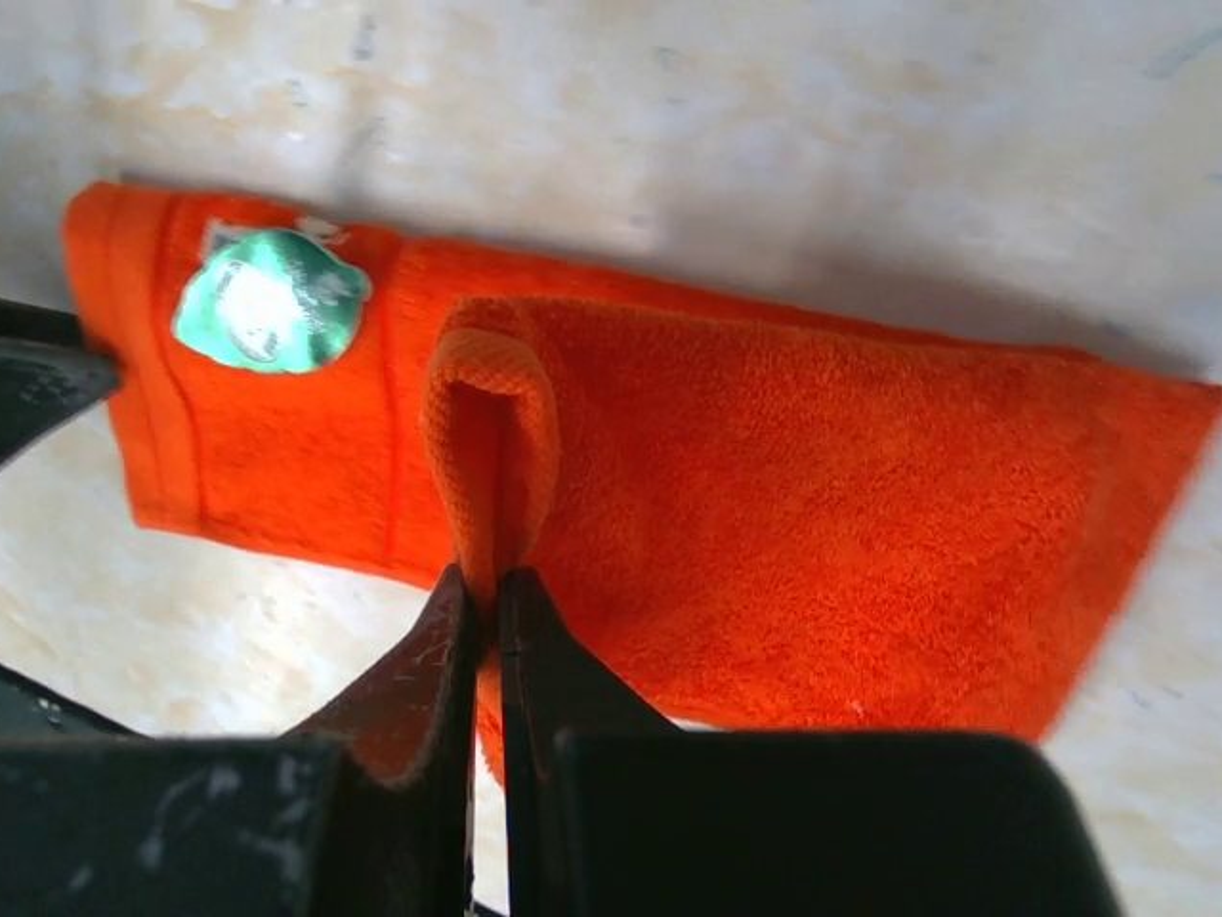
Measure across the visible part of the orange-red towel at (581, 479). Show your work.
Actual size ≈ 29.5 cm
Opposite edges: (119, 394), (1130, 581)
Apparent size = sqrt((1130 - 119)^2 + (581 - 394)^2) = 1028 px
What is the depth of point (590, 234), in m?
0.217
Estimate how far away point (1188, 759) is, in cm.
23.1
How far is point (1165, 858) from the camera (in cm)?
24.6
